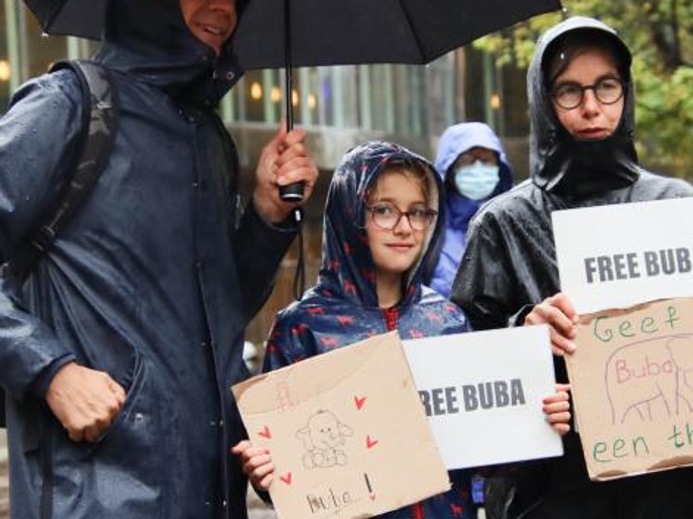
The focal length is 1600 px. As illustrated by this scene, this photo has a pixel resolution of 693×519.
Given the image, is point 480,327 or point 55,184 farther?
point 480,327

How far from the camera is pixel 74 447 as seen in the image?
3.22 meters

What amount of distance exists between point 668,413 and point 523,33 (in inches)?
694

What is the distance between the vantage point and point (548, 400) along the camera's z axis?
377 cm

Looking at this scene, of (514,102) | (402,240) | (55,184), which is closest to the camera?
(55,184)

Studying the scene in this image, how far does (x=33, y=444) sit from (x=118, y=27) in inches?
36.5

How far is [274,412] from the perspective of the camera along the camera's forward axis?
3.53 meters

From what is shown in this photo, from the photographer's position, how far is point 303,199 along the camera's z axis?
11.9 ft

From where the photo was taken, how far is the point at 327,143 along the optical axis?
30.9 meters

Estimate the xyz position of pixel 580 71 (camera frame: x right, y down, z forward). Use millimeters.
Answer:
(576, -464, 3919)

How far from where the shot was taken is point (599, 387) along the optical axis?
373 centimetres

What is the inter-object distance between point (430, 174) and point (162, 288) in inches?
36.3

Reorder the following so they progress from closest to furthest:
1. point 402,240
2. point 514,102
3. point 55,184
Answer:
point 55,184, point 402,240, point 514,102

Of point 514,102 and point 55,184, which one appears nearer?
point 55,184

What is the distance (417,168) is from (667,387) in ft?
2.67

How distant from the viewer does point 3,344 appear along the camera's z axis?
10.2 ft

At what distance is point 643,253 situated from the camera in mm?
3751

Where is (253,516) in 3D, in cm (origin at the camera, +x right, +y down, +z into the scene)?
(-65, 181, 1124)

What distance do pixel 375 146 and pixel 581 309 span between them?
26.3 inches

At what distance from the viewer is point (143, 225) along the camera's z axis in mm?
3348

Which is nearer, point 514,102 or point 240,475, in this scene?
point 240,475

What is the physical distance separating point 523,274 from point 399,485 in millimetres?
693

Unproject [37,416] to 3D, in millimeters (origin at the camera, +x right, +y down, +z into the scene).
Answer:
(-621, 316, 3228)
